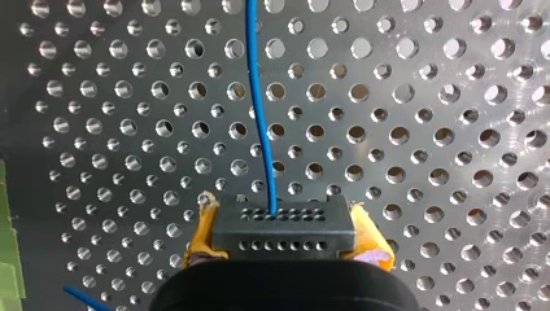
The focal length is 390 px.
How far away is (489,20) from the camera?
0.167 metres

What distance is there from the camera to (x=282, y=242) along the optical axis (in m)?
0.122

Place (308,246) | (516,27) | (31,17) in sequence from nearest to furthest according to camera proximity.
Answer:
1. (308,246)
2. (516,27)
3. (31,17)

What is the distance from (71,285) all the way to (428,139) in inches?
9.02

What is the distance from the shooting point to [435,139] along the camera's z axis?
0.614 ft

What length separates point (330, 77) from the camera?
0.185 metres

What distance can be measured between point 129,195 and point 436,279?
17.5cm

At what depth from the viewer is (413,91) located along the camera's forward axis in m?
0.181

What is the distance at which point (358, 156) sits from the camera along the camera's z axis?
0.637 feet

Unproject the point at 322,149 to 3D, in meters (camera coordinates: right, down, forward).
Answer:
(0.023, -0.008, 0.196)

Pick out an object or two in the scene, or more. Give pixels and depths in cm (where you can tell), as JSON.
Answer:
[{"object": "black connector", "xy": [283, 219]}, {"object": "perforated table", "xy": [422, 97], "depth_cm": 18.1}, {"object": "blue cable", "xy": [261, 110]}]

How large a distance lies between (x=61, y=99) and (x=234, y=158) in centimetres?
9.8

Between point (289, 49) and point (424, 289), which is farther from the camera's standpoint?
point (424, 289)

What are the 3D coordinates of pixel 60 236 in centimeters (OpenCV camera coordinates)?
(-13.1, 4.3, 23.8)

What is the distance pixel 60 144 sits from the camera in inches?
8.60

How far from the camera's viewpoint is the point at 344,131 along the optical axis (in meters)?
0.191

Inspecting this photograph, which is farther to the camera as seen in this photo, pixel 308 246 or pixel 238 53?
pixel 238 53

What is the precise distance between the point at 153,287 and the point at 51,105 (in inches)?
4.72
